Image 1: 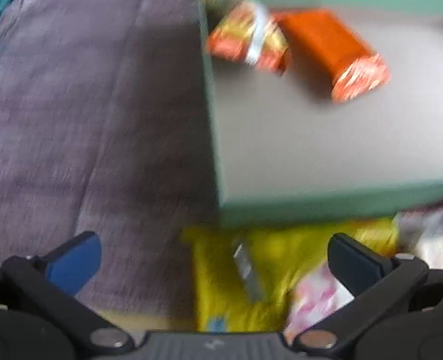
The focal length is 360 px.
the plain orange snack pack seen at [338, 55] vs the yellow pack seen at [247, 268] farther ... The plain orange snack pack
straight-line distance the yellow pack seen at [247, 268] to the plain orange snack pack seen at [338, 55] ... 8 inches
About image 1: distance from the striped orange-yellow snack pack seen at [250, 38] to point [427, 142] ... 7 inches
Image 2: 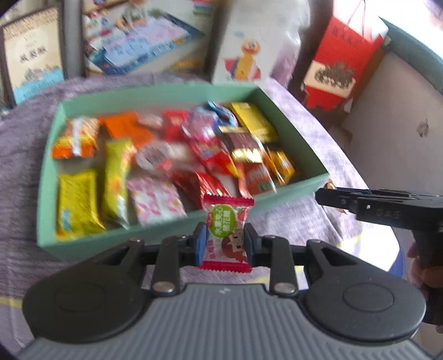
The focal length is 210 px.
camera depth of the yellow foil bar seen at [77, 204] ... 8 inches
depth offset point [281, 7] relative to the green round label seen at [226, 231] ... 6 inches
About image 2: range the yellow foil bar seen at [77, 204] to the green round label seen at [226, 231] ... 7 inches
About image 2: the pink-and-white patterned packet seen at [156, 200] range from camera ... 9 inches
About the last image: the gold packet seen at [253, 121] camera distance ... 14 inches
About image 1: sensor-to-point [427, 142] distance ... 10 inches
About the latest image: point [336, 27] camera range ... 23 inches
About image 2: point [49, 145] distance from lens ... 8 inches
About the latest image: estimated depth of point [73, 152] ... 8 inches
